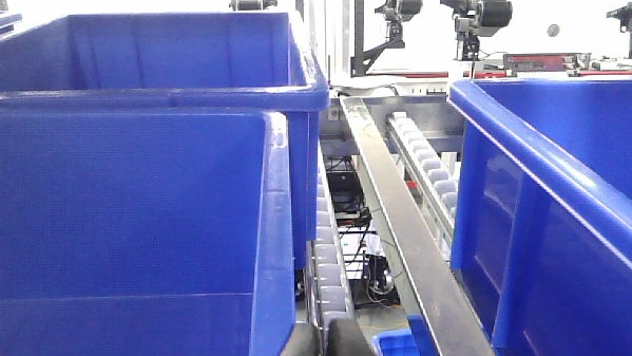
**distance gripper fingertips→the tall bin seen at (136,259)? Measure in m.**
0.336 meters

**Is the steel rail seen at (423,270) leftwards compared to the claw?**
Nope

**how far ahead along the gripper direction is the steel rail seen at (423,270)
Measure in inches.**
11.2 inches

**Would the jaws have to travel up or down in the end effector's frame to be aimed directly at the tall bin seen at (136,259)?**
Down

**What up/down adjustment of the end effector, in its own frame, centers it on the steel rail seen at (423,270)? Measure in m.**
0.122 meters down

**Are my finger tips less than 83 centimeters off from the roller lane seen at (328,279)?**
Yep

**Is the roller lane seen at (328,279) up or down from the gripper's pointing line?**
Down

